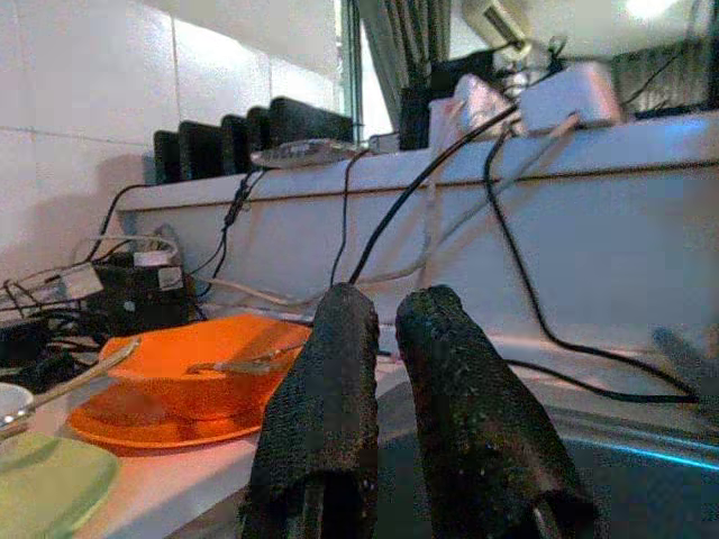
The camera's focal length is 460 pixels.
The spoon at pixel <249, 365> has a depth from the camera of 33 cm.
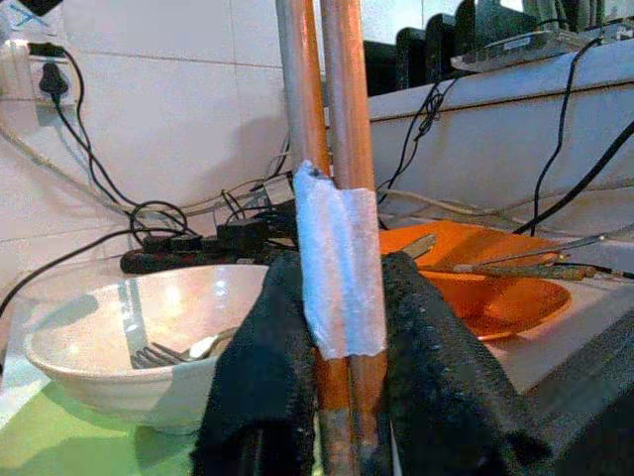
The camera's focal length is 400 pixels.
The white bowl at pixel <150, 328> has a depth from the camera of 28 cm.
